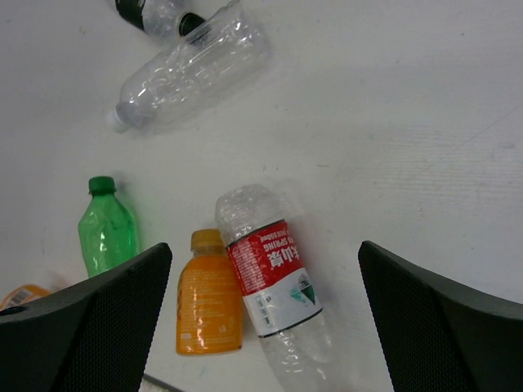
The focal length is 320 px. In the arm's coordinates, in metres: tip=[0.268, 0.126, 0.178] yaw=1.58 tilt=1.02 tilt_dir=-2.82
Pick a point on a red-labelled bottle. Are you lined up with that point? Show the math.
Red-labelled bottle: pixel (274, 278)
Going straight down, the gripper lands at: (348, 230)
Offset right in the image ≈ -0.048 m
Offset up in the image ≈ -0.038 m
Image right, in the arm's axes = (cos(yaw), sin(yaw)) = (cos(1.58), sin(1.58)) = (-0.009, 1.000)
Image up, in the arm's axes = (-sin(yaw), cos(yaw)) = (-1.000, -0.009)
Move = offset right · image right + offset up · image up = -0.048 · (-0.009, 1.000) + (-0.038) · (-1.000, -0.009) = (0.038, -0.048) m
Goal = tip + move = (0.268, 0.126) + (0.038, -0.048) = (0.306, 0.078) m
Distance to move = √(0.038² + (-0.048)²) = 0.061 m
Lined up (within 0.02 m)? 0.061 ≥ 0.02, so no
